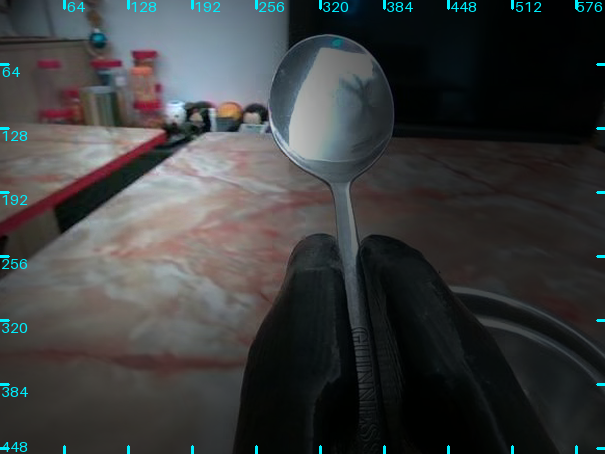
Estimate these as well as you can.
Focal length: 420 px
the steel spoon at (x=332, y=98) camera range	12.8 centimeters
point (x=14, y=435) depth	23.6 centimeters
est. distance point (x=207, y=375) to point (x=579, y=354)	22.4 centimeters
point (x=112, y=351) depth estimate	29.5 centimeters
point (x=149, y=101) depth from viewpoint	138.4 centimeters
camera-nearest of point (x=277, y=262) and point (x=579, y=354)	Point (x=579, y=354)
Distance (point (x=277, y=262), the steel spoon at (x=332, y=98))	28.8 centimeters
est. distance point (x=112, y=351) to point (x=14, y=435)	7.1 centimeters
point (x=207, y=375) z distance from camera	27.5 centimeters
